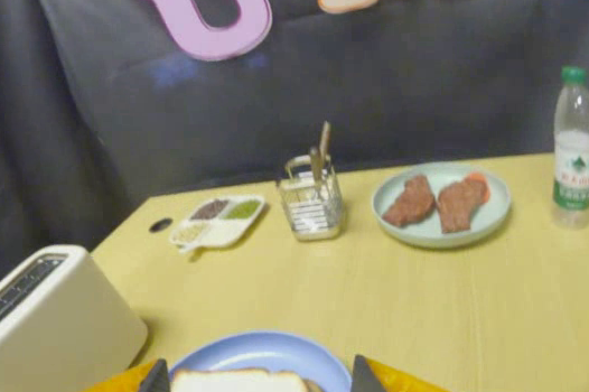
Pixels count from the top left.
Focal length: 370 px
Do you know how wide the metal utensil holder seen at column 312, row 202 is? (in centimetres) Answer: For the metal utensil holder seen at column 312, row 202, the width is 8.3 cm.
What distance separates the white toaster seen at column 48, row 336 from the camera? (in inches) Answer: The estimated depth of the white toaster seen at column 48, row 336 from the camera is 12.4 in.
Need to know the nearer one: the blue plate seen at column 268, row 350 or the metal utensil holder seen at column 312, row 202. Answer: Between the blue plate seen at column 268, row 350 and the metal utensil holder seen at column 312, row 202, the one more in the foreground is the blue plate.
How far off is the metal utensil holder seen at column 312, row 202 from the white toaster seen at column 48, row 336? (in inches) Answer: Straight-line distance, the white toaster seen at column 48, row 336 to the metal utensil holder seen at column 312, row 202: 15.2 in.
